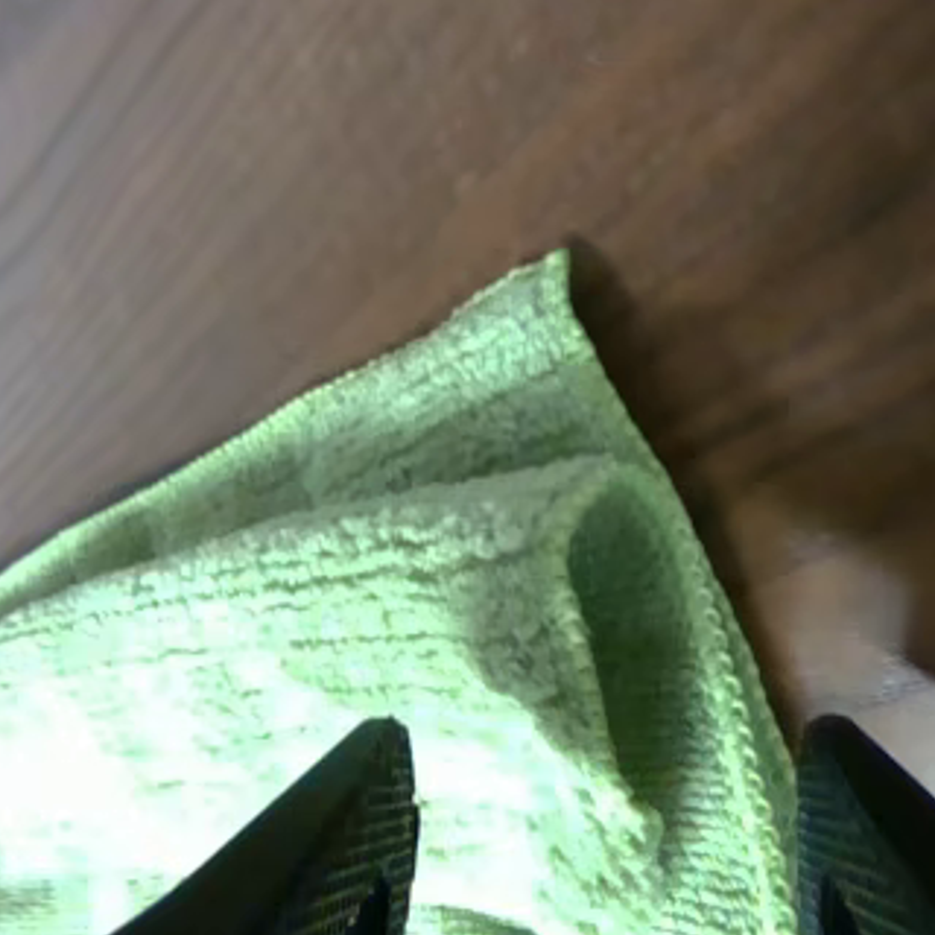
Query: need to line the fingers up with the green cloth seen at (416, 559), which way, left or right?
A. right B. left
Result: B
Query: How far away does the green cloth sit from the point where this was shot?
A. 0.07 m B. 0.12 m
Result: B
